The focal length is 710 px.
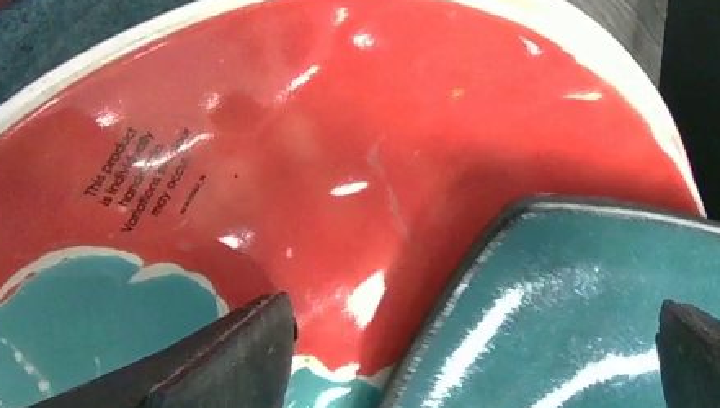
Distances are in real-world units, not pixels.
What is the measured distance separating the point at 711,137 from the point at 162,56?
17.8cm

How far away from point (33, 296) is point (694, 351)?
110 mm

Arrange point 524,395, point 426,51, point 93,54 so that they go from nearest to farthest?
point 93,54, point 426,51, point 524,395

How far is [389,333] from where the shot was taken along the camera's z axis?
0.16 m

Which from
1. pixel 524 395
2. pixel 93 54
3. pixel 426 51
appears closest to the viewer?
pixel 93 54

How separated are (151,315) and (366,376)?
0.165 feet

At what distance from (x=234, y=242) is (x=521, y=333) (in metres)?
0.07

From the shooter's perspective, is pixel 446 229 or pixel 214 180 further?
pixel 446 229

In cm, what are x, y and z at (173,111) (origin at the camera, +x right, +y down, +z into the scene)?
(-3.0, -1.5, 12.4)

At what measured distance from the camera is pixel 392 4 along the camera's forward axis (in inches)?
5.13

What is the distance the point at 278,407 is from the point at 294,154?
0.163ft

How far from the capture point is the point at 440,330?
157 mm

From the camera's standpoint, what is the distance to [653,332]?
0.17 m

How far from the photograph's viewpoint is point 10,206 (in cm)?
11.9

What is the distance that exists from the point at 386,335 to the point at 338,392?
1.7 centimetres

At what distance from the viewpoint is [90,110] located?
0.12 metres

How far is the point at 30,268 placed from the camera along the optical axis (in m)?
0.12

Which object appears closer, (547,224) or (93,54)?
(93,54)

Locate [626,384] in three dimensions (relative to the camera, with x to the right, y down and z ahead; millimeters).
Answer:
(67, 45, 167)

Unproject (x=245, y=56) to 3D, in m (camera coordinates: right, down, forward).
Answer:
(-0.019, -0.025, 0.125)

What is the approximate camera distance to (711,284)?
0.16 meters

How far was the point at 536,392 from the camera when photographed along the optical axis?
163 millimetres

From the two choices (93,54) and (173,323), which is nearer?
(93,54)
